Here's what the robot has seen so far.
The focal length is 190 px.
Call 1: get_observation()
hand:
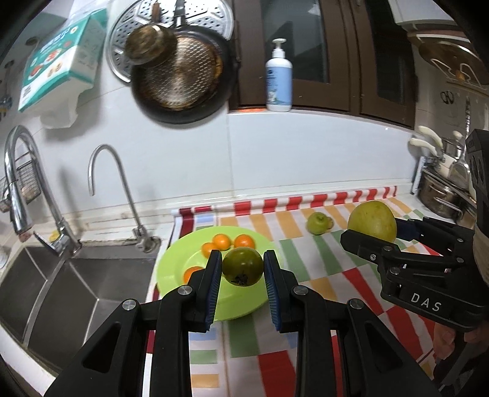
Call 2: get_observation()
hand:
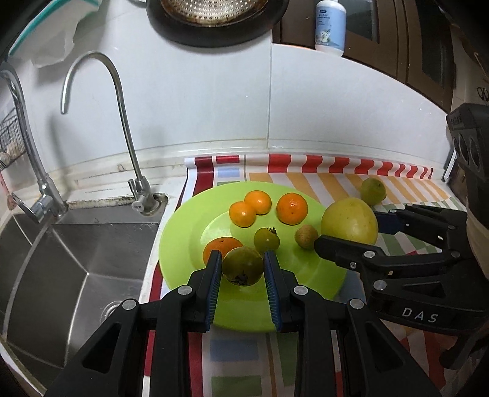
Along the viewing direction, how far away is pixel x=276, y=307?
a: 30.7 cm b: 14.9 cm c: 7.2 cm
c
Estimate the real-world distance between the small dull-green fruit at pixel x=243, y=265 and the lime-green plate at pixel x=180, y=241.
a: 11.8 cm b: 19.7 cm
a
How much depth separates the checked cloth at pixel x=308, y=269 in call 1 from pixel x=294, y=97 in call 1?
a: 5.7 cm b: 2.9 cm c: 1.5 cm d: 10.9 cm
d
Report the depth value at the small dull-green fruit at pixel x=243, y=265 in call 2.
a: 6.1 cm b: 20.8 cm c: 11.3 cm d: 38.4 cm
c
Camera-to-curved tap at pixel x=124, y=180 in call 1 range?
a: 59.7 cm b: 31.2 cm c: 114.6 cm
b
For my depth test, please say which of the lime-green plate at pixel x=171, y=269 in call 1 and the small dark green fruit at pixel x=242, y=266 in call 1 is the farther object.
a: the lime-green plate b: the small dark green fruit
a
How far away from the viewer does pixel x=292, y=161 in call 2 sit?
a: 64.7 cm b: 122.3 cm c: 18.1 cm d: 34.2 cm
d
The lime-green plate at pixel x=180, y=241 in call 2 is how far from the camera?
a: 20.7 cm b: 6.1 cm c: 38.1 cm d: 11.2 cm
a
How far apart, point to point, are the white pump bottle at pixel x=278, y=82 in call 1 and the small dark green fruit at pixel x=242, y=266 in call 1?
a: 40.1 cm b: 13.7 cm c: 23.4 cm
a
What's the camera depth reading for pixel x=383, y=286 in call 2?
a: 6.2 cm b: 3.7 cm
a
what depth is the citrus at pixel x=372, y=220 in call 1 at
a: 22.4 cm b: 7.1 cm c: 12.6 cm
c
